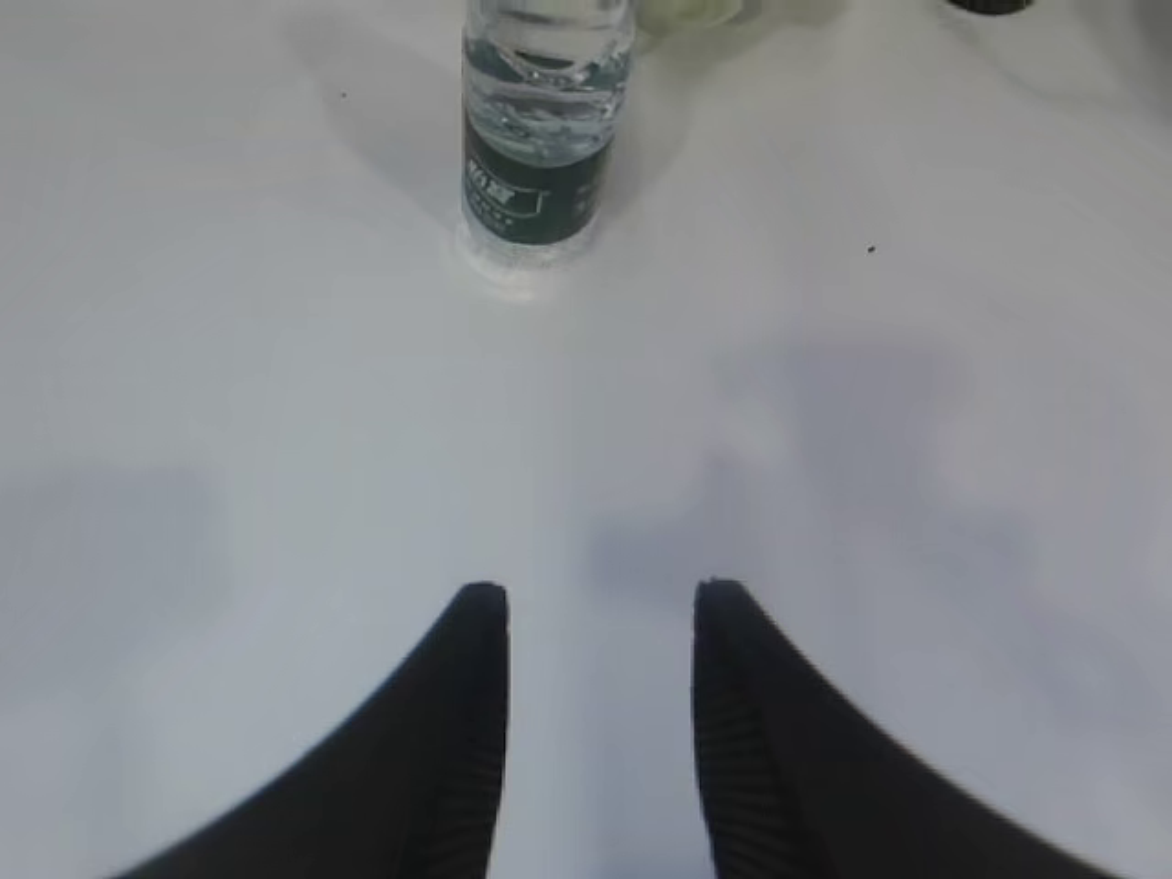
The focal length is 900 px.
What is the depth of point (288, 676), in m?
0.328
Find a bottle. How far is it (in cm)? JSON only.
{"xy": [546, 63], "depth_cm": 28.7}
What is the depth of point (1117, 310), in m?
0.438
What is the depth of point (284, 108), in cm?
40.9
